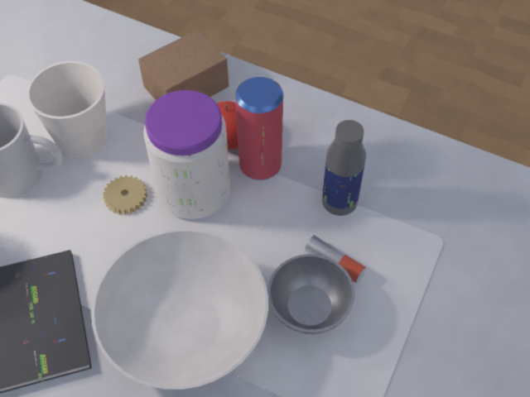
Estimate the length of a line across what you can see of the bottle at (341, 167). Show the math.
True span ~ 4.1 cm
Edge pixels: (326, 165), (363, 170)
Span in the image = sqrt((363 - 326)**2 + (170 - 165)**2) = 37 px
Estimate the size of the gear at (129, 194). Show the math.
True span ~ 5.3 cm
Edge pixels: (103, 194), (146, 194)
Span in the image = 146 - 103 = 43 px
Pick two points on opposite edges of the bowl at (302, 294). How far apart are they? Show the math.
True span ~ 9.2 cm
Edge pixels: (267, 294), (354, 294)
Span in the image = 354 - 267 = 87 px
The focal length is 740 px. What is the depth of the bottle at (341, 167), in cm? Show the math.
Depth = focal length * true span / span in the image = 740 * 4.1 / 37 = 82.0 cm
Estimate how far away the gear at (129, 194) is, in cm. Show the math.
Depth = focal length * true span / span in the image = 740 * 5.3 / 43 = 91.2 cm
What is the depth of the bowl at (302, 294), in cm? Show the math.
Depth = focal length * true span / span in the image = 740 * 9.2 / 87 = 78.3 cm
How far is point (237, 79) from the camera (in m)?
1.006
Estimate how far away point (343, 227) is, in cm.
87.2
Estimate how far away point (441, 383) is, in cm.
76.7
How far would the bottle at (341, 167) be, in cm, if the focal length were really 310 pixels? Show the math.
Depth = focal length * true span / span in the image = 310 * 4.1 / 37 = 34.4 cm
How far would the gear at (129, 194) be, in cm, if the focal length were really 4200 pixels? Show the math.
Depth = focal length * true span / span in the image = 4200 * 5.3 / 43 = 517.7 cm
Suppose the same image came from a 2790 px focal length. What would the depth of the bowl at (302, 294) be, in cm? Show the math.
Depth = focal length * true span / span in the image = 2790 * 9.2 / 87 = 295.0 cm
